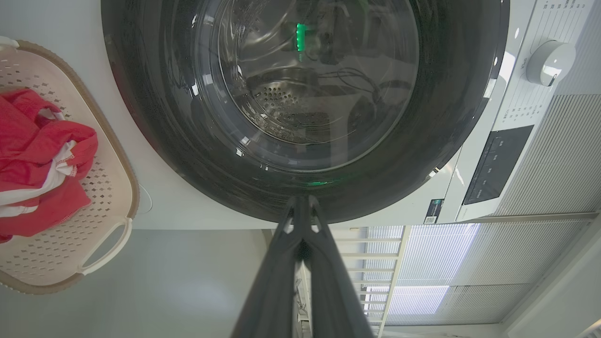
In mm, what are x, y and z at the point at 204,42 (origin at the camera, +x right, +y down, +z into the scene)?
(-142, -188, 349)

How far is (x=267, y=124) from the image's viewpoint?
423mm

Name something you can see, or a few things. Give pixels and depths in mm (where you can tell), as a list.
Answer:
- door (140, 117): 351 mm
- clothes (36, 155)

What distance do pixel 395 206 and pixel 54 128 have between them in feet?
1.928

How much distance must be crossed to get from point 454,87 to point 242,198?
37.3cm

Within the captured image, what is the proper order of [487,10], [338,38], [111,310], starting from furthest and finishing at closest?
[111,310]
[338,38]
[487,10]

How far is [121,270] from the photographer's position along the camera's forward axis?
56.6cm

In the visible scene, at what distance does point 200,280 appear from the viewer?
0.930 meters

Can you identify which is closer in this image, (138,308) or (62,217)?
(62,217)

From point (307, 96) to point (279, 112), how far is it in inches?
2.23

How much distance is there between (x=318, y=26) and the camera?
0.353m

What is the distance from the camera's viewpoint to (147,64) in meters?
0.314

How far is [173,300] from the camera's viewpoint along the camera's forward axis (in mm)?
754

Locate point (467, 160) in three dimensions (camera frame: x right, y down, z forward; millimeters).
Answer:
(306, -15, 414)

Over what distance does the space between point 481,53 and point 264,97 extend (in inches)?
12.21

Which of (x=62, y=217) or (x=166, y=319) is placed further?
(x=166, y=319)

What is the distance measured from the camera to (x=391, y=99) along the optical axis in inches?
14.37

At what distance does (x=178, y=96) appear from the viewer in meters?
0.342
